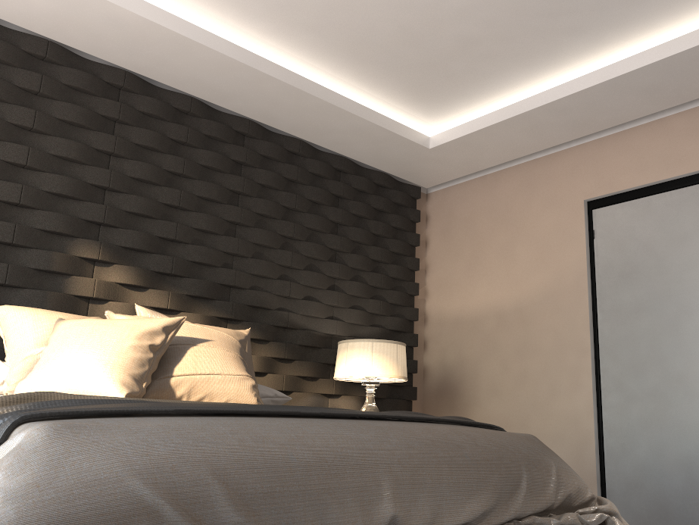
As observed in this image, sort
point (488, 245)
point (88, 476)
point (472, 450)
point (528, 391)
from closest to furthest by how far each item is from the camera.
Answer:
point (88, 476) < point (472, 450) < point (528, 391) < point (488, 245)

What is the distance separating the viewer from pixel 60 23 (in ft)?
11.5

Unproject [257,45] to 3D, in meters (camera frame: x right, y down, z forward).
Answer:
(-0.52, -1.24, 3.88)

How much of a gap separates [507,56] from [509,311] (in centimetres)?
177

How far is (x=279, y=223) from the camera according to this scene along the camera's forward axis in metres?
4.42

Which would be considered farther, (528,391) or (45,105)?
(528,391)

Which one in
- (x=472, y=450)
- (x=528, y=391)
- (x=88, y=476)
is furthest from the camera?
(x=528, y=391)

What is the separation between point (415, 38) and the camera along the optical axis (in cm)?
368

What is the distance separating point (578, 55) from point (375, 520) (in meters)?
3.00

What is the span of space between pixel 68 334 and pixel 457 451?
1503 millimetres

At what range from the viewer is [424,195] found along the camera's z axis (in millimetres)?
5519

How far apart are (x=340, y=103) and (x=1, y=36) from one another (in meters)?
1.79

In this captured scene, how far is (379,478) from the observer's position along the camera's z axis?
1755 millimetres

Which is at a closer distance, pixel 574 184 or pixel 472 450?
pixel 472 450

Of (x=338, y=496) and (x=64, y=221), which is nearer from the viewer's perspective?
(x=338, y=496)

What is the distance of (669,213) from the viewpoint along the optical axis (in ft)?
12.7

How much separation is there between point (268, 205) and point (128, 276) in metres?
1.03

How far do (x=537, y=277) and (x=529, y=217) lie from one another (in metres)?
0.45

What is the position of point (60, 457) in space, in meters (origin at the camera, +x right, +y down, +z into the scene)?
(-0.56, 0.38, 1.36)

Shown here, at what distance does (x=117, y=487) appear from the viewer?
4.40 ft

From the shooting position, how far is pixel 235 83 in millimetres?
3952

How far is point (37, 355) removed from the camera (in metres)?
2.71

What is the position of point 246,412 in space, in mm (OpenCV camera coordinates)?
(-274, 403, 1830)
